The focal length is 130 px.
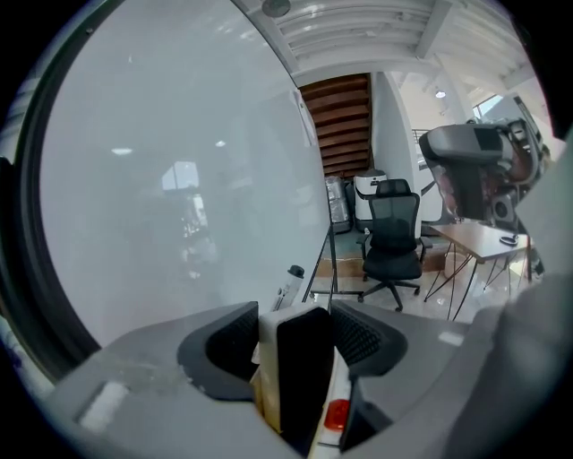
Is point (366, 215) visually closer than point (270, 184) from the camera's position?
No

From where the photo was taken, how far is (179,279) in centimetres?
8.3

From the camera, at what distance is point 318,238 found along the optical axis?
0.585m

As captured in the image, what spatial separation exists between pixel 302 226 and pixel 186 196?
1.042 ft

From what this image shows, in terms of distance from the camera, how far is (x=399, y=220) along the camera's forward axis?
1148 mm

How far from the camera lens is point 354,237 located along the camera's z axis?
7.275 feet

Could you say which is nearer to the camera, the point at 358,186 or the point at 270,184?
the point at 270,184

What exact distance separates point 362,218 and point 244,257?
230.5 cm

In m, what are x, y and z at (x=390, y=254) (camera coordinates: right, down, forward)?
(0.991, 0.216, 1.134)

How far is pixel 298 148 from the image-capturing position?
0.410 metres

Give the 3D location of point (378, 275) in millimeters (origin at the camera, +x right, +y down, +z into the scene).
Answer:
(789, 387, 1045)

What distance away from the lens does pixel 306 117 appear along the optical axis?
21.61 inches

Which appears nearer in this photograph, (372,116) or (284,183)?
(284,183)

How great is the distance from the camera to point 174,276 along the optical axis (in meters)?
0.079

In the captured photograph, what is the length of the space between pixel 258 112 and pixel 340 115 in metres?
2.288

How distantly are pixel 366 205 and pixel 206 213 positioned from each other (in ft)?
7.633

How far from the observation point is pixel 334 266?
1226 mm
